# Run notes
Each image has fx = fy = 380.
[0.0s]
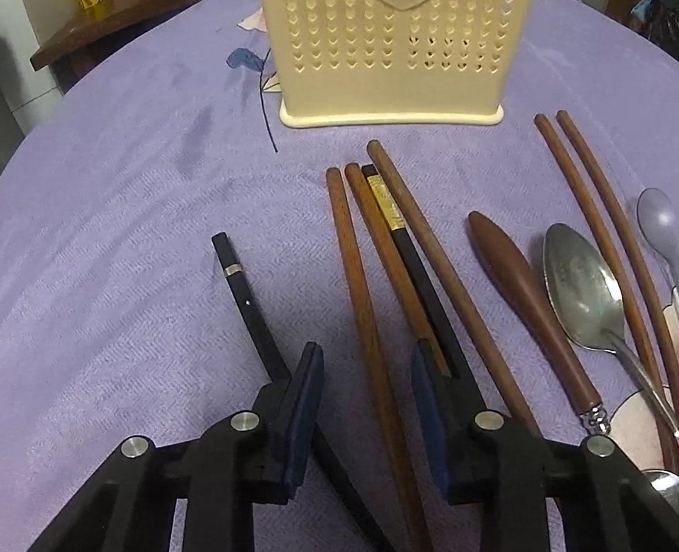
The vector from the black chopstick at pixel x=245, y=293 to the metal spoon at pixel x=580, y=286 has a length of 5.1 inches.
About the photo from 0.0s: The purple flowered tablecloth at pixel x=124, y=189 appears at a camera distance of 7.2 inches.
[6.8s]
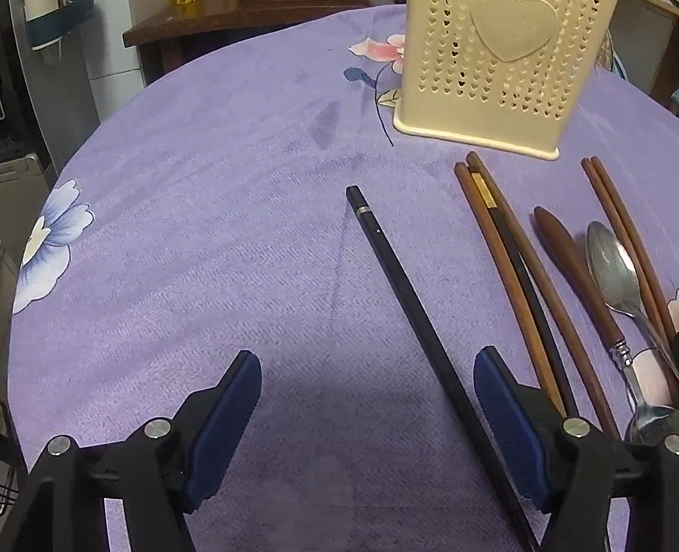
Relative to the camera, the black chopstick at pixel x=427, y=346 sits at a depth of 5.9 inches.
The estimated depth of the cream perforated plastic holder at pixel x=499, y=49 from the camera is 7.4 inches.
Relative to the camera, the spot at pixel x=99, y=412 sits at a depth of 5.0 inches.
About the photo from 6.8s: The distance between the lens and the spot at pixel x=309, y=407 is 5.3 inches.
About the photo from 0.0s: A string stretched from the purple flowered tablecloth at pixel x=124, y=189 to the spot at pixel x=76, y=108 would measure 6.5 inches.
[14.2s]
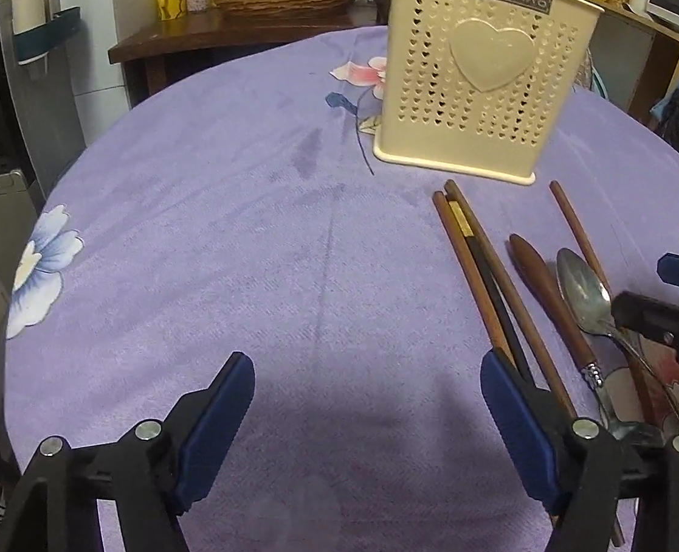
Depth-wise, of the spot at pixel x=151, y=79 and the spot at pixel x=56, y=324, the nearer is the spot at pixel x=56, y=324.
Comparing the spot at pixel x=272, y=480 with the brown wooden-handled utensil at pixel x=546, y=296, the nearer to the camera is the spot at pixel x=272, y=480.
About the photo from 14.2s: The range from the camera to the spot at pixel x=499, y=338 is 6.6 inches.
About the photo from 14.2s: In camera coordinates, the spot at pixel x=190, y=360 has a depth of 6.2 inches.
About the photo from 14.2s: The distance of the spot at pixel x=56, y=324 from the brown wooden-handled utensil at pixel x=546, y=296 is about 10.7 inches.
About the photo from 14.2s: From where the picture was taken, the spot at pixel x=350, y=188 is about 9.6 inches away.
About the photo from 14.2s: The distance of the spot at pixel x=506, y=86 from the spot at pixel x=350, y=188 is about 5.1 inches.
